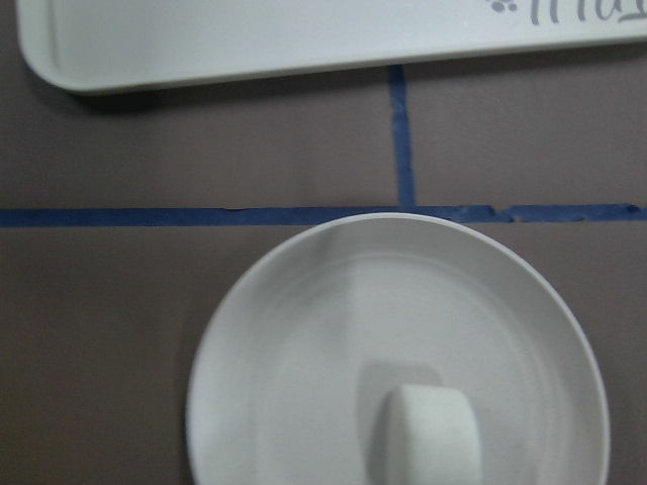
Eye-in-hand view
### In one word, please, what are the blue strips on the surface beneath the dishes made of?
Tape

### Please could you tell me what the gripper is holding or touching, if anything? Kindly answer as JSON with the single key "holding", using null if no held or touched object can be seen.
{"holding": null}

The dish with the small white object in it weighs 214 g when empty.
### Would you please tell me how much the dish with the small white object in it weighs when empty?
214 g

### Could you estimate how far the plate at pixel [265, 343] is from the camera, in millimetres? Answer in JSON.
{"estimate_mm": 245}

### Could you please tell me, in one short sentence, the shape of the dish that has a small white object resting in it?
The dish is round.

### Under 170mm from the camera, the point at [572, 80]? Answer in JSON.
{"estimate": false}

